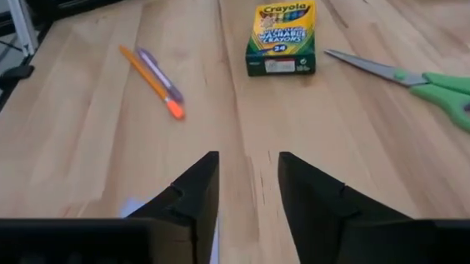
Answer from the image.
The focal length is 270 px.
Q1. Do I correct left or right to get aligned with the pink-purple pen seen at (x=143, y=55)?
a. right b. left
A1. b

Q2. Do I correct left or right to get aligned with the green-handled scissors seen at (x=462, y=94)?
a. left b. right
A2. b

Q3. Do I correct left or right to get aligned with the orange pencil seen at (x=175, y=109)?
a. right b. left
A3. b

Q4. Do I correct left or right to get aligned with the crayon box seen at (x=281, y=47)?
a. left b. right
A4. b

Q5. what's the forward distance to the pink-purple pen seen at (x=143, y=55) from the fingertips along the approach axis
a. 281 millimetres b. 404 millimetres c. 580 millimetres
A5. a

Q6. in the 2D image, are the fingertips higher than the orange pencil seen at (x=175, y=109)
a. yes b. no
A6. b

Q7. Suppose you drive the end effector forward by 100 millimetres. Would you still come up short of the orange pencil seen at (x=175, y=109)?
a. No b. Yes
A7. b

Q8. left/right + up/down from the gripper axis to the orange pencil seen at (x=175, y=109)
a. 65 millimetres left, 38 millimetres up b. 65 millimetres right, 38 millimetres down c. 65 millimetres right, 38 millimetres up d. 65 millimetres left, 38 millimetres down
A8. d

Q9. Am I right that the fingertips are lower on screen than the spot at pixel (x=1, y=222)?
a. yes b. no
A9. b

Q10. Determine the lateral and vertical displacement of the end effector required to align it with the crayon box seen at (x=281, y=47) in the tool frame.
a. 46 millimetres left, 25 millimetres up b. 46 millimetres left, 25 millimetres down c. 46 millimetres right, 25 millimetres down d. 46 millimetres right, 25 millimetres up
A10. d

